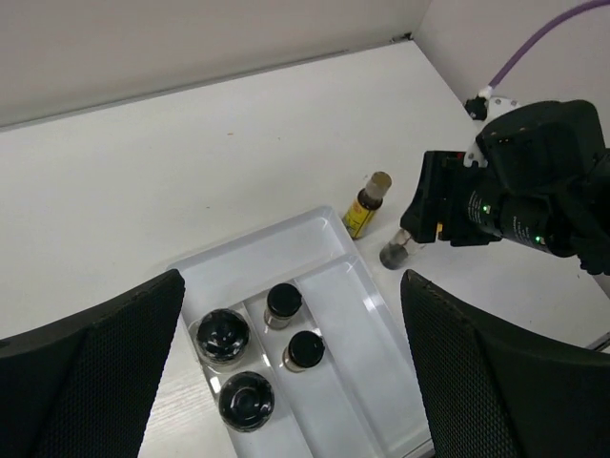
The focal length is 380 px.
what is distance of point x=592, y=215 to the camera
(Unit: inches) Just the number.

10.3

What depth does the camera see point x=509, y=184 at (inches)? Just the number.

11.4

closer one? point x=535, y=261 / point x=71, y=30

point x=71, y=30

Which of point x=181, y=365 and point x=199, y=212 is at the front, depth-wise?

point x=181, y=365

